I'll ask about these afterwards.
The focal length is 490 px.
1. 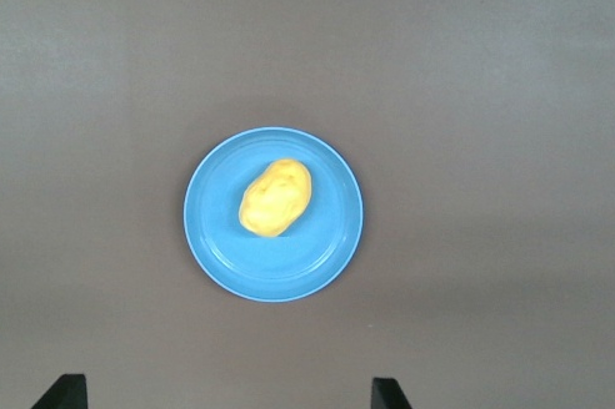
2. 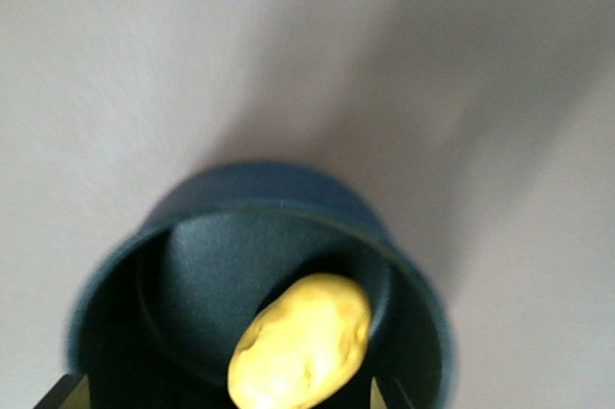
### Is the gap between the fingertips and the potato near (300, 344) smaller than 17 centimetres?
Yes.

